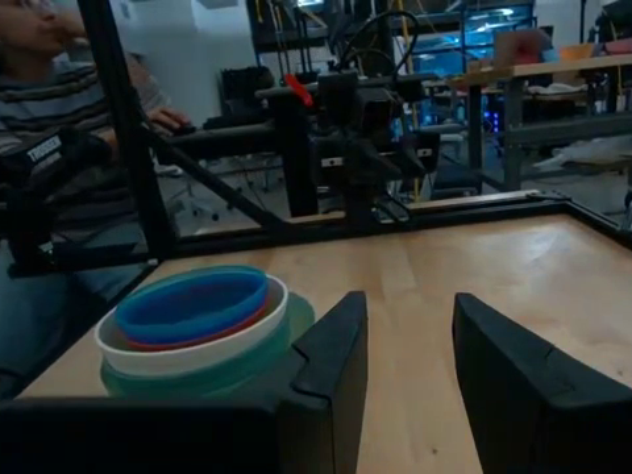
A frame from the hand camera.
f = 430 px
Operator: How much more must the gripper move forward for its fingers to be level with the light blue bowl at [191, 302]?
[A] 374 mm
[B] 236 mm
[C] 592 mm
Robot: B
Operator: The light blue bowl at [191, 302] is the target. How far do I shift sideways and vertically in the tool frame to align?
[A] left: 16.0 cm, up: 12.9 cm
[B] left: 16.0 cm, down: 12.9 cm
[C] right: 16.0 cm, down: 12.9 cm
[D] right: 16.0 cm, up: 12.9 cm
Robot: B
